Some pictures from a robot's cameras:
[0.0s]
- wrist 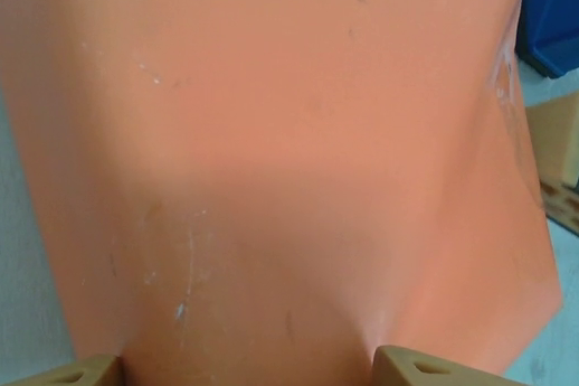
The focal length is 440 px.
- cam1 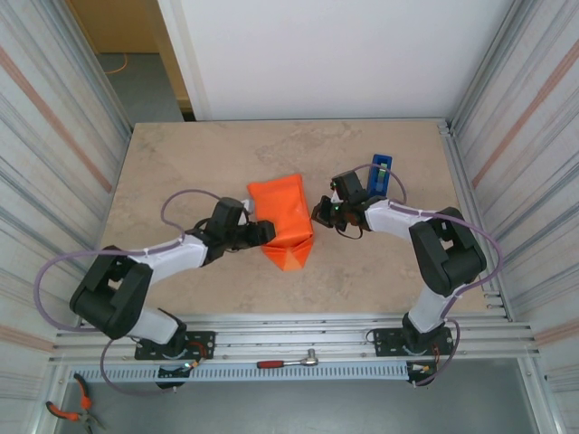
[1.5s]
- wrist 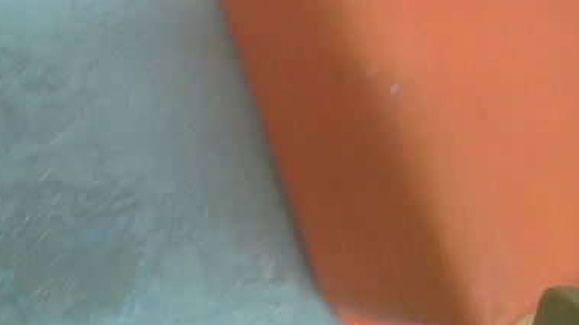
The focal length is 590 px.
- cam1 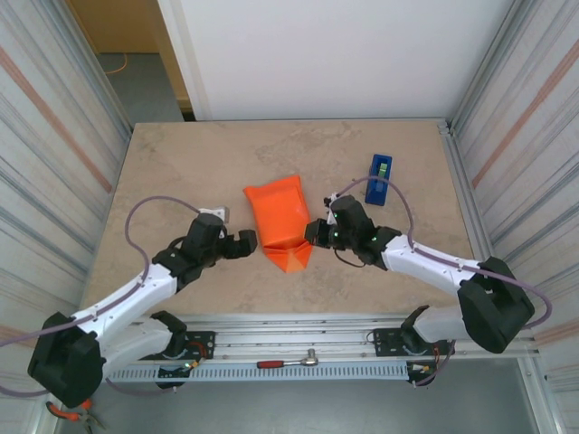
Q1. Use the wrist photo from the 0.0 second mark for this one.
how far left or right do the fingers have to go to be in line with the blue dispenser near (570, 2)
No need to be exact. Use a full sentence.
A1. The off-center distance of the blue dispenser near (570, 2) from the gripper centerline is 221mm to the right.

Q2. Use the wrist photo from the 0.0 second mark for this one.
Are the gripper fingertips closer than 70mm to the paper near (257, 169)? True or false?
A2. True

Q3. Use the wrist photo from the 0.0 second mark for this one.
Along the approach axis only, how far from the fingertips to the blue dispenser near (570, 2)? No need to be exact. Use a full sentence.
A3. The approach-axis offset between the TCP and the blue dispenser near (570, 2) is 258mm.

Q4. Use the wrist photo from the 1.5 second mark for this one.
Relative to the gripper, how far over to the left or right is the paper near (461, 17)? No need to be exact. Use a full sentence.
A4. The horizontal offset in the image from the tool tip to the paper near (461, 17) is 60mm to the right.

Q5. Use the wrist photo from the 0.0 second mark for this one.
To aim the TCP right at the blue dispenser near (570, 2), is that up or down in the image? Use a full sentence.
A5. Pointing the TCP at the blue dispenser near (570, 2) means moving it in the image up.

